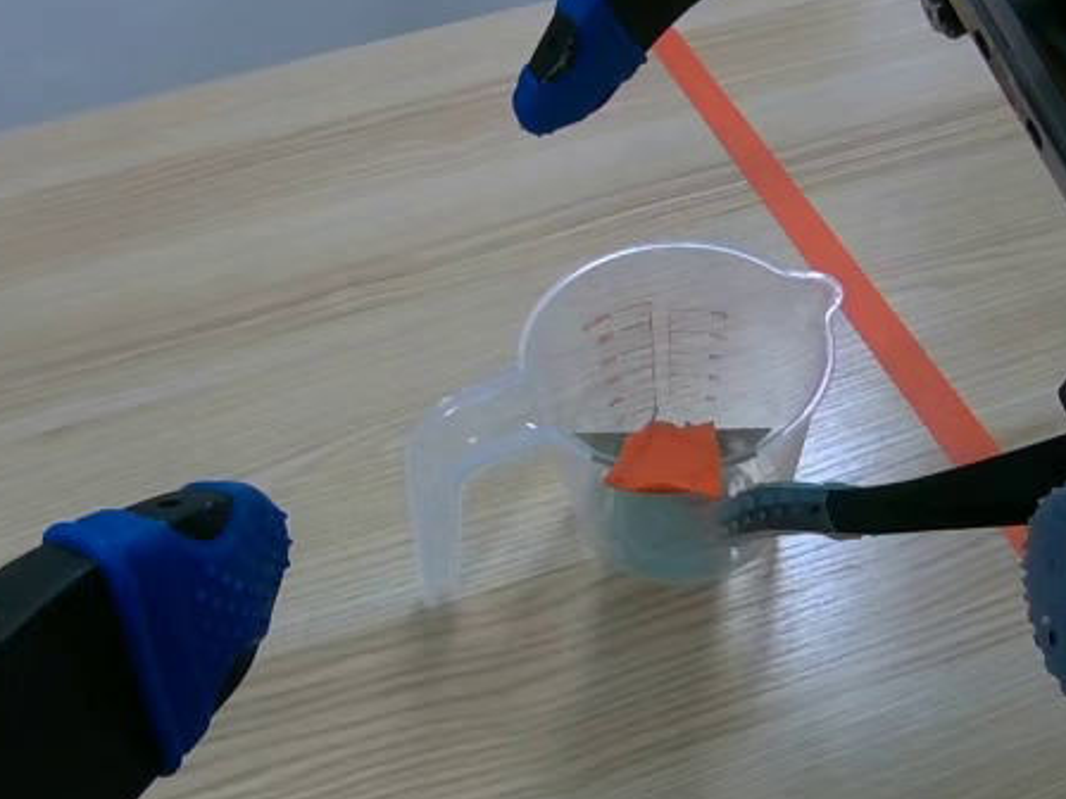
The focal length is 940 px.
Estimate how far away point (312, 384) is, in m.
0.401
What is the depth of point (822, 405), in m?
0.372
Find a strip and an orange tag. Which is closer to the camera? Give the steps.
Strip: at (895, 345), depth ≈ 38.7 cm
Orange tag: at (662, 462), depth ≈ 25.4 cm
Comparison: 25.4 < 38.7
Answer: orange tag
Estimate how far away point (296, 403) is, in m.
0.395
